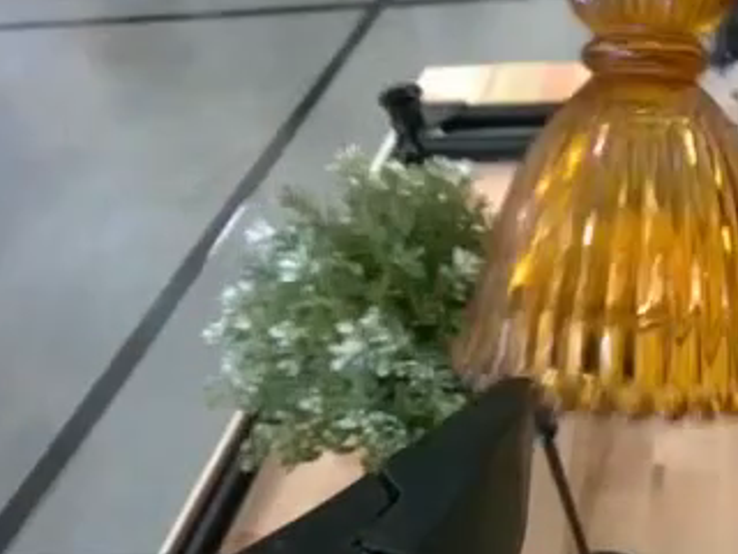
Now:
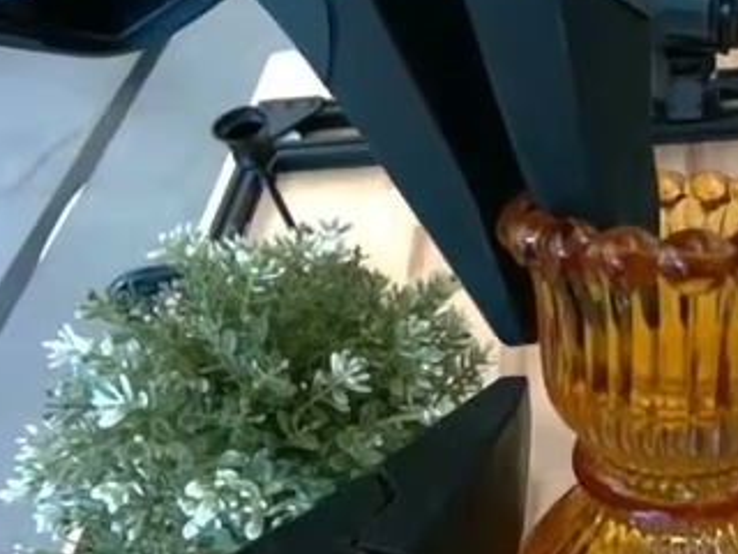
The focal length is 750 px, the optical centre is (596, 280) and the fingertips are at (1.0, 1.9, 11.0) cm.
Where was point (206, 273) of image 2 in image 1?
[364, 183]
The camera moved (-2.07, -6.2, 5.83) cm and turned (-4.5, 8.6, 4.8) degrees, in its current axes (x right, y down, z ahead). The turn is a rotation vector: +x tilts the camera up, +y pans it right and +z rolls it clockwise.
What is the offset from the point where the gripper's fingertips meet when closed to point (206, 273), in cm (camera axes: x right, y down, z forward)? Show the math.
Match in image 1: (364, 183)
Lens distortion: small
Corrected for the turn = (364, 183) rotated by (4.5, -8.6, -4.8) degrees = (219, 141)
Shift in y = 141 - 273 = -132 px
Pixels from centre = 141 - 280 = -139 px
Depth = (focal length * move down - pixels from centre * move ahead) / shift = (750 * (-6.2) - (-139) * 5.83) / (-132) = (-4650 - (-810.37)) / (-132) = -3839.63 / (-132) = 29.1 cm
Right of the camera ~ -15.3 cm
Down from the camera ~ -0.3 cm
Offset = (right, down, depth) - fingertips = (-15.3, -0.3, 29.1) - (1.0, 1.9, 11.0) = (-16.3, -2.2, 18.1) cm
Between the fingers? no
